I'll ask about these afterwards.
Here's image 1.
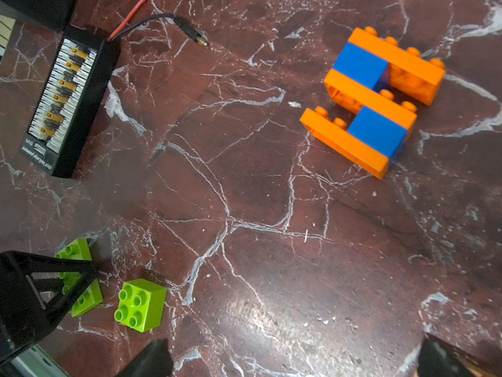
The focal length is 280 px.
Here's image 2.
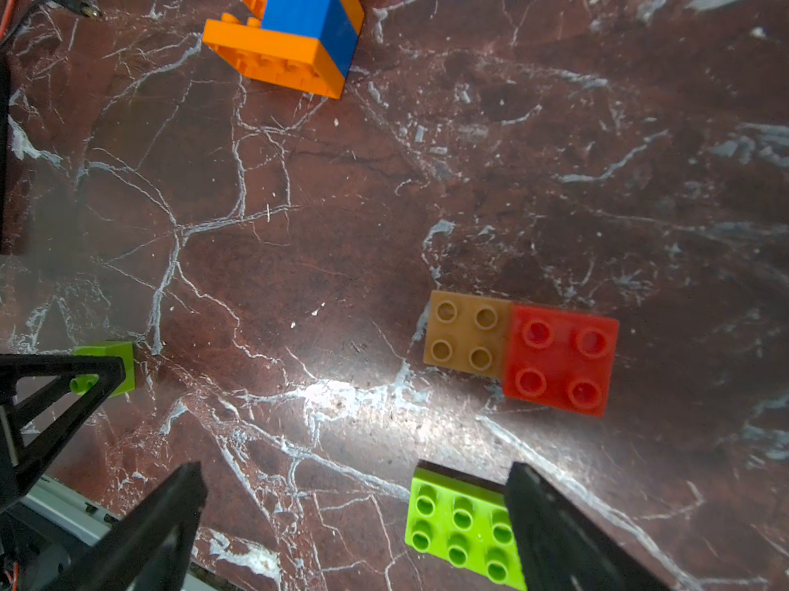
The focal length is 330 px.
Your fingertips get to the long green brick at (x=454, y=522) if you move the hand 45mm right, 63mm down and 27mm forward.
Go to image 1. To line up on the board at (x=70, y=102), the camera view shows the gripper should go up.
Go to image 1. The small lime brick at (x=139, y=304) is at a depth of 234mm.
